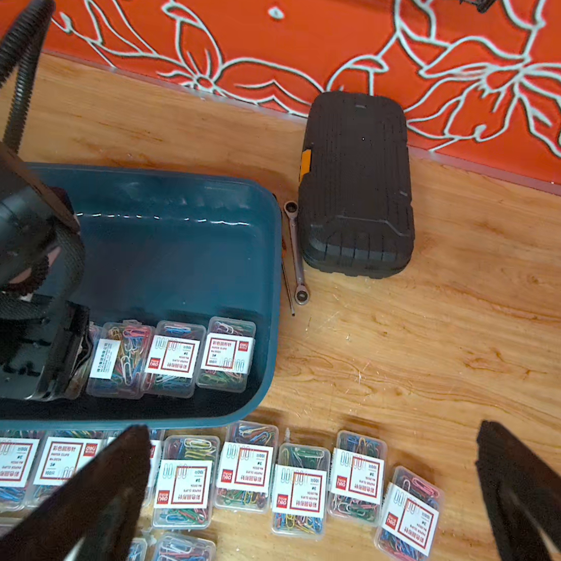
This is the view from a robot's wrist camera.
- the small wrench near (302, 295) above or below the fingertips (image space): Above.
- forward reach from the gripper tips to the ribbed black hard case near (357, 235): 30.3 centimetres.
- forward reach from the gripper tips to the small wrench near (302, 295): 30.0 centimetres.
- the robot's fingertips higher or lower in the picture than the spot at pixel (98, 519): Higher.
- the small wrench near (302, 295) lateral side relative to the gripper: Left.
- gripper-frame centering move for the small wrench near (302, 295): 1.9 centimetres left, then 15.4 centimetres down.
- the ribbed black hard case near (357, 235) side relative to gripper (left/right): Right.
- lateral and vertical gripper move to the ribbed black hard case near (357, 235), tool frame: 4.6 centimetres right, then 7.8 centimetres down.
